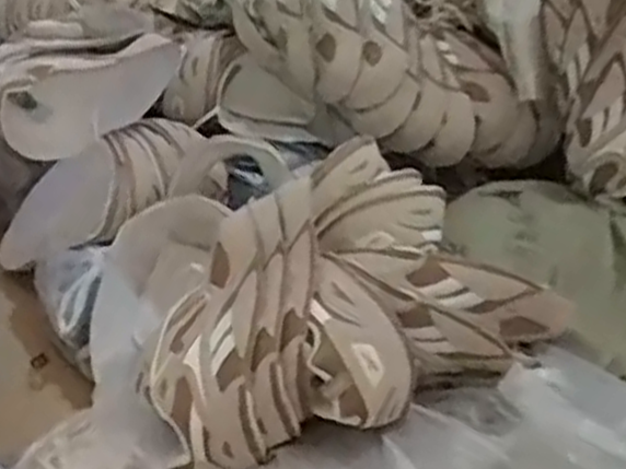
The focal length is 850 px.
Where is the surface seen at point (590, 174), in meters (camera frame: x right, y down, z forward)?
(0.331, -0.072, 1.068)

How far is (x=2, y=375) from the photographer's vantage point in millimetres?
990

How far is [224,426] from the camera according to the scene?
2.570 feet

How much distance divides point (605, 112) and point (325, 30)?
14.15 inches

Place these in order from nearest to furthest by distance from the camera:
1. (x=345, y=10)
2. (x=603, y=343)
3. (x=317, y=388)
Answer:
(x=317, y=388) < (x=603, y=343) < (x=345, y=10)

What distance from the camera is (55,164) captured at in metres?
1.07

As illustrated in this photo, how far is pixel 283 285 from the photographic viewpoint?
2.655 ft

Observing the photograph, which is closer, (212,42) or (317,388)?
(317,388)

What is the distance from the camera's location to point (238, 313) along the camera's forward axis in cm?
80.8

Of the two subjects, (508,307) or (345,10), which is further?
(345,10)

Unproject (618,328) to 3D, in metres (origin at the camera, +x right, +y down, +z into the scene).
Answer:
(0.324, 0.101, 0.949)

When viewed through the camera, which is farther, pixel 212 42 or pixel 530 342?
pixel 212 42

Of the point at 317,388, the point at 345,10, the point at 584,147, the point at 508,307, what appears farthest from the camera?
the point at 345,10

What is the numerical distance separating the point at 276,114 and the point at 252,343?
555mm

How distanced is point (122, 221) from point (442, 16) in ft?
1.80

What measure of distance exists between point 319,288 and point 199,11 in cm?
68.6

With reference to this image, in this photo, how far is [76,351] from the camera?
3.117 ft

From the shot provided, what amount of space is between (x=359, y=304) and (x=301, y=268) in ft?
0.22

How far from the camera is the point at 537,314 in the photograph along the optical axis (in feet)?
2.86

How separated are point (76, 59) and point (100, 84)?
0.134 feet

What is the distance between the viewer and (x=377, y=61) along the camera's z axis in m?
1.17

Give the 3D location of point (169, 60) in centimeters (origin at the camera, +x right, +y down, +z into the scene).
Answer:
(-17.8, -21.6, 104.2)

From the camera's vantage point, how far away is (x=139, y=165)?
41.78 inches
